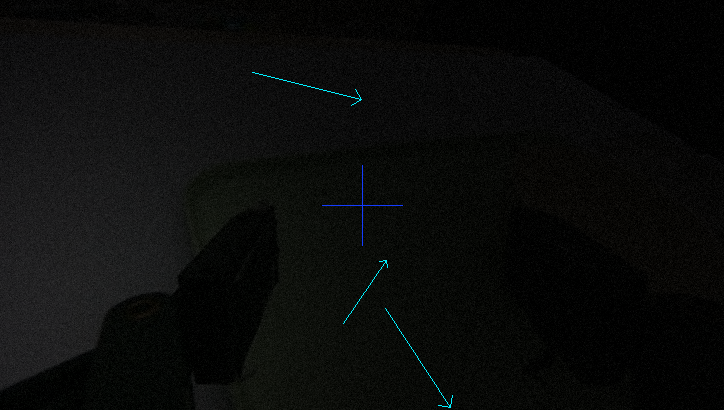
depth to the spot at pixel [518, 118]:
44 cm
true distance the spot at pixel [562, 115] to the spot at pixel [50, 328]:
54 cm
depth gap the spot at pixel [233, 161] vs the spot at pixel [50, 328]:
9 cm
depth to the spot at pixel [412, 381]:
17 cm
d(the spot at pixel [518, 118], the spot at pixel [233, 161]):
34 cm
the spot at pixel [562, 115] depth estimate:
48 cm
